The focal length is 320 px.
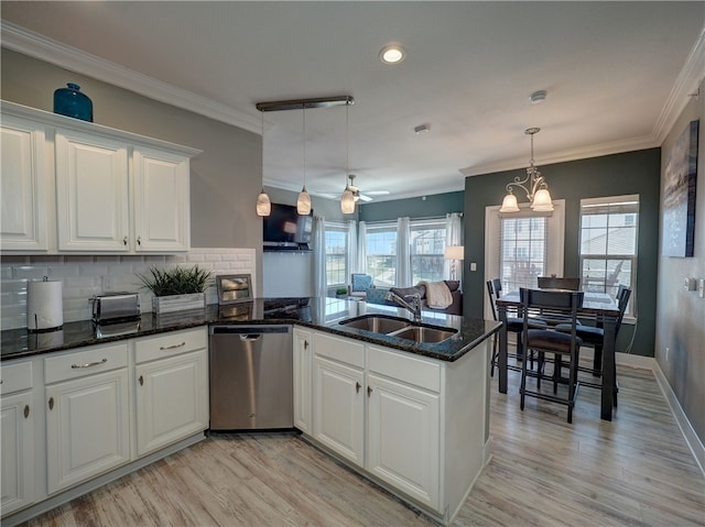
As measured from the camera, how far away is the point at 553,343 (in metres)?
2.82

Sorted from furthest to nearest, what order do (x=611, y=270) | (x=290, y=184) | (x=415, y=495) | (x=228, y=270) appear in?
1. (x=290, y=184)
2. (x=611, y=270)
3. (x=228, y=270)
4. (x=415, y=495)

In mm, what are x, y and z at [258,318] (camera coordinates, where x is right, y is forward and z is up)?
(-707, 2381, -414)

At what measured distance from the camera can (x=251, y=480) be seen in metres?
1.98

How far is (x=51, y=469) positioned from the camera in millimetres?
1688

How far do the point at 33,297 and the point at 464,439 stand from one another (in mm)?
2675

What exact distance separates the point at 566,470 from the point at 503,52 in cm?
279

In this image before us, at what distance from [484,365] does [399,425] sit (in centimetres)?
68

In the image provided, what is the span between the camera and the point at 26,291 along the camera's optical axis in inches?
79.1

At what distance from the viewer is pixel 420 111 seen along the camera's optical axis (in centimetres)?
302

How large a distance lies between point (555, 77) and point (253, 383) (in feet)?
10.7

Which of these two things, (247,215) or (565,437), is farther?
(247,215)

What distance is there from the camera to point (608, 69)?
231 cm

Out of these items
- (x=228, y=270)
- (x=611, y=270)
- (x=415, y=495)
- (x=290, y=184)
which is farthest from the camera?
(x=290, y=184)

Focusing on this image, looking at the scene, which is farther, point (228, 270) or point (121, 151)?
point (228, 270)

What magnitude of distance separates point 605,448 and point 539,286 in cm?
210

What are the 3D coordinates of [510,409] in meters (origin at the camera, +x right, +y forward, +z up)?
(1.43, 2.86, -1.32)

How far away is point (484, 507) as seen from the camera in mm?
1764

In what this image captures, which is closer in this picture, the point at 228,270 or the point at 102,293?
the point at 102,293

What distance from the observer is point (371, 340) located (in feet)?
5.95

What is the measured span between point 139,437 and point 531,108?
4.05 meters

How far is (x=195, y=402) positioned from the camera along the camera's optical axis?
2293 millimetres

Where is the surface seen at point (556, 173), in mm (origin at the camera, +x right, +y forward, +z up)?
(2851, 4422, 1260)
